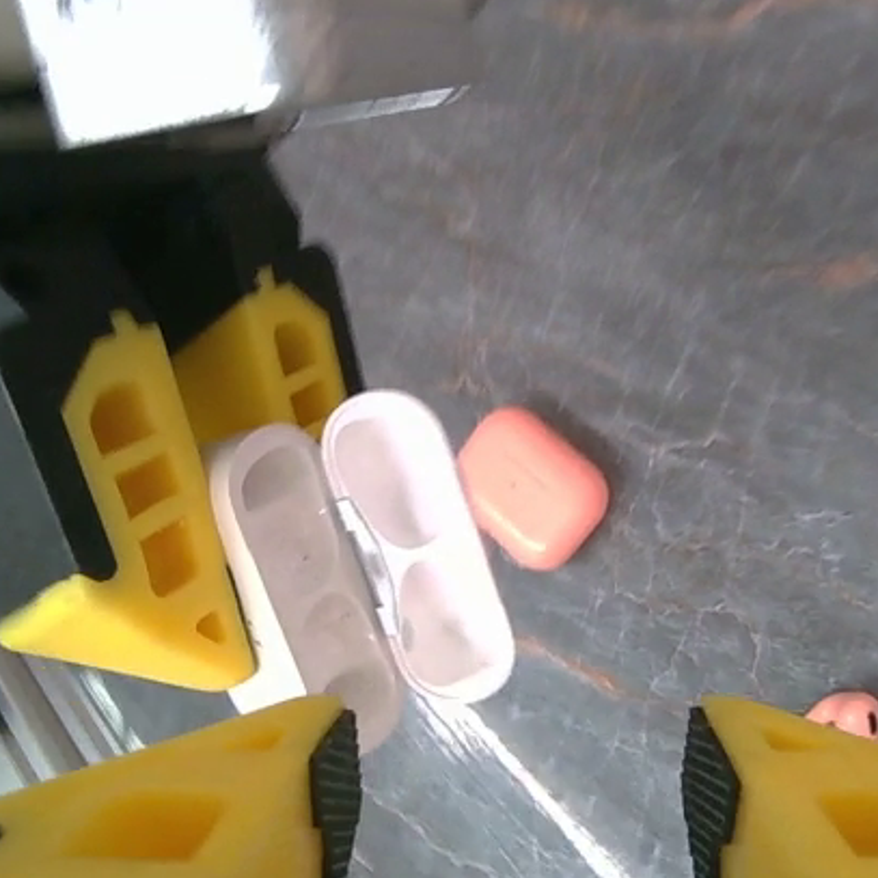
what sideways move puts the gripper in line with the white plastic charging case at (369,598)? Reply in plain English.
Taken left-right from the claw, the white plastic charging case is located 28 millimeters left.
How far does the arm still need to advance before the fingertips are even with the white plastic charging case? Reply in plain English.
The remaining forward travel before the fingers are even with the white plastic charging case is 55 millimeters.
